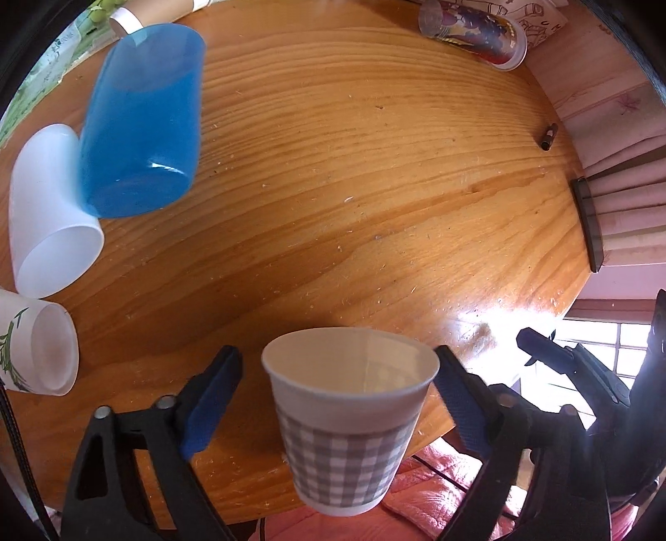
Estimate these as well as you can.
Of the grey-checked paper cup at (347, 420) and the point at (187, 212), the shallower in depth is the grey-checked paper cup at (347, 420).
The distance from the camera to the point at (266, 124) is one hundred thirty-one millimetres.
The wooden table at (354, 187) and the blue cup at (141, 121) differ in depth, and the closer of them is the blue cup.
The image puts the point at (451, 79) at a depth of one hundred seventy-five millimetres.
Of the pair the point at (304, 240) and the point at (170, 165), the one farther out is the point at (304, 240).
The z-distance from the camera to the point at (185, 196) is one hundred nineteen millimetres.
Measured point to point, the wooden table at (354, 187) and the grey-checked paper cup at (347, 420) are one hundred twenty-two millimetres apart.
